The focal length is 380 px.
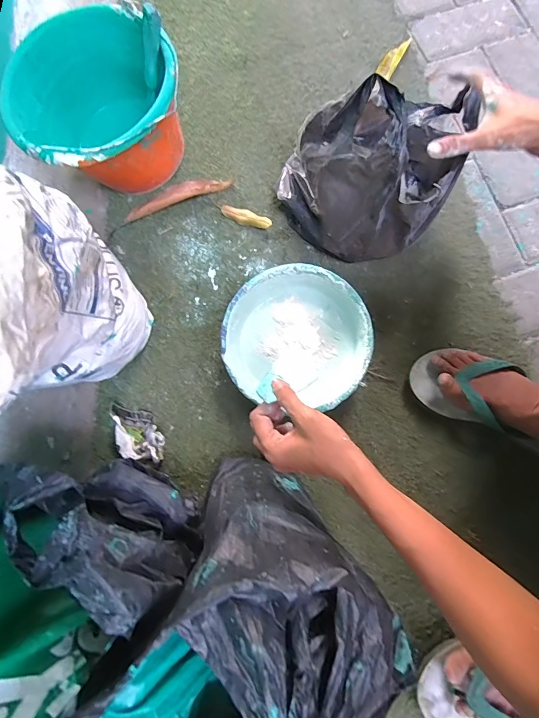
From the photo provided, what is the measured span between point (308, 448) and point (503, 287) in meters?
0.435

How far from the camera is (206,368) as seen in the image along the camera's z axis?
0.573 m

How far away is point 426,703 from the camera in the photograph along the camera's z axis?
475 mm

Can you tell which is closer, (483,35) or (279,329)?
(279,329)

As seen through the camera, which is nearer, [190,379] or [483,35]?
[190,379]

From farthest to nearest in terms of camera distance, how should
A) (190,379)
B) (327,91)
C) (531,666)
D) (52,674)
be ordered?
(327,91) > (190,379) > (52,674) > (531,666)

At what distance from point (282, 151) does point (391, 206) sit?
264 millimetres

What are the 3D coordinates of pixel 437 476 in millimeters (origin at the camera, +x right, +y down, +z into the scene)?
(239, 165, 533)

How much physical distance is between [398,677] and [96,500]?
0.336 m

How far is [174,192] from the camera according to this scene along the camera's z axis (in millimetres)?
598

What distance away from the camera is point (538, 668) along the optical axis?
271 mm

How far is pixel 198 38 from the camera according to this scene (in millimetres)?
667

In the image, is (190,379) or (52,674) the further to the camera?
(190,379)

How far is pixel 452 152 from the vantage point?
381 millimetres

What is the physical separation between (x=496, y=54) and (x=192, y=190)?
23.90 inches

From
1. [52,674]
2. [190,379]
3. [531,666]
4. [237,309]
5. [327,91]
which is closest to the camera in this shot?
[531,666]

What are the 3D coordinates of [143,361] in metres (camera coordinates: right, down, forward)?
(-0.188, 0.001, 0.577)

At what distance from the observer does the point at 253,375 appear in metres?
0.522

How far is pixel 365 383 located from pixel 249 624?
33.8 centimetres

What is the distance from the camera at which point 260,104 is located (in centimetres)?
64.0

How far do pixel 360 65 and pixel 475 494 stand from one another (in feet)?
2.438

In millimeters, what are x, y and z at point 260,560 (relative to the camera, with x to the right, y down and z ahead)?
(-7, 170, 333)

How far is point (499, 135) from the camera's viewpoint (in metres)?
0.356
